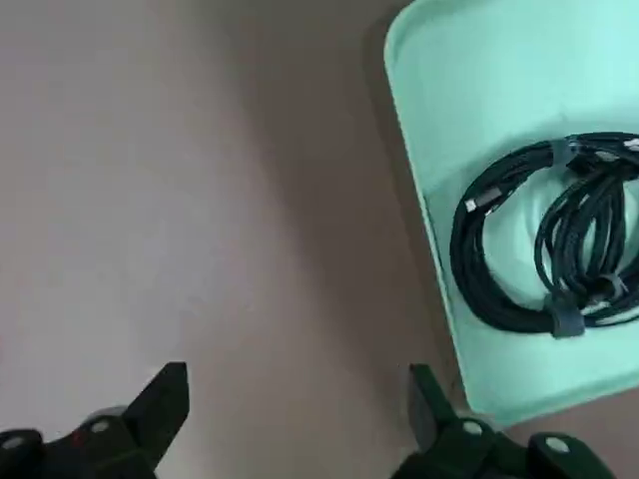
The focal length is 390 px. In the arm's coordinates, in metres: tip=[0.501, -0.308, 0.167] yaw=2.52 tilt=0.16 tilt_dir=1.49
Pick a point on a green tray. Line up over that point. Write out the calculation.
Green tray: at (491, 77)
Where the gripper would land: (297, 252)
Error right in the image ≈ 0.150 m
Error up in the image ≈ 0.136 m
Image right, in the arm's axes = (cos(yaw), sin(yaw)) = (cos(2.52), sin(2.52)) = (-0.813, 0.582)
Image up, in the arm's axes = (-sin(yaw), cos(yaw)) = (-0.582, -0.813)
Move = error right × image right + error up × image up = 0.150 × (-0.813, 0.582) + 0.136 × (-0.582, -0.813) = (-0.201, -0.023) m
Target = tip + move = (0.501, -0.308) + (-0.201, -0.023) = (0.300, -0.331) m
Length of the move = √((-0.201)² + (-0.023)²) = 0.202 m
Lined up before the move (within 0.02 m)? 0.202 ≥ 0.02, so no
